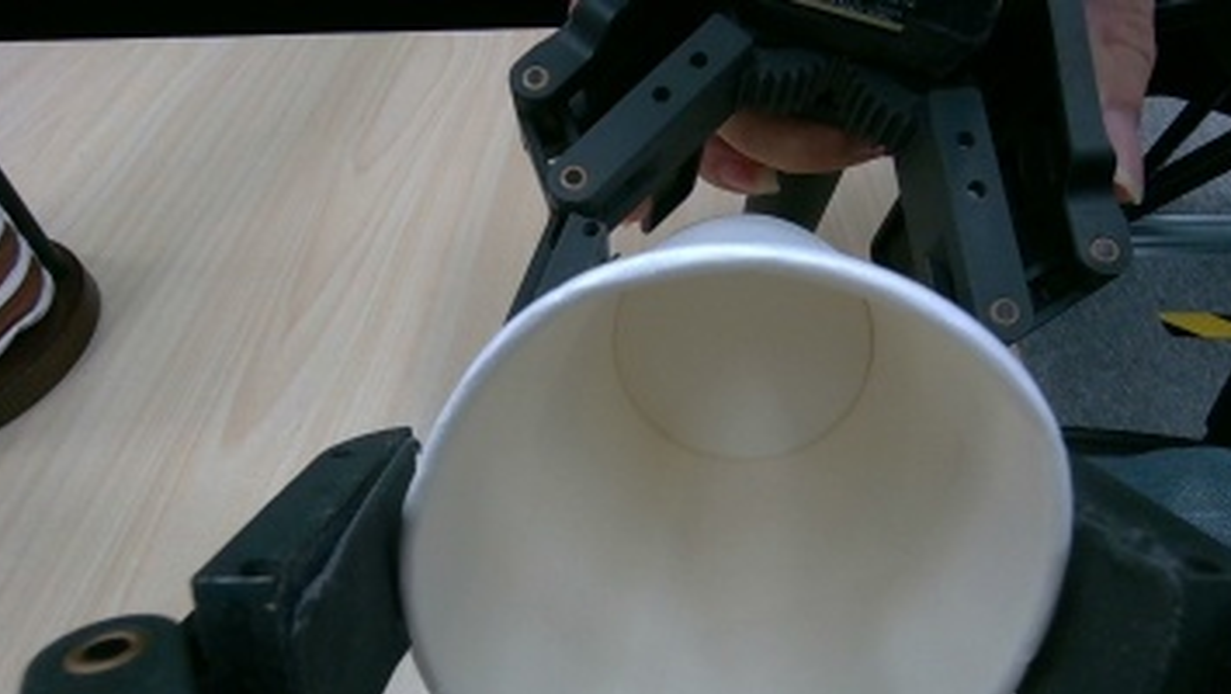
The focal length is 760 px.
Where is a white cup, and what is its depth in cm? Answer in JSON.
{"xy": [612, 574], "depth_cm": 10.3}
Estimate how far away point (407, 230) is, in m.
0.301
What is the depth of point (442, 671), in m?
0.082
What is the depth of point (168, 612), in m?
0.205
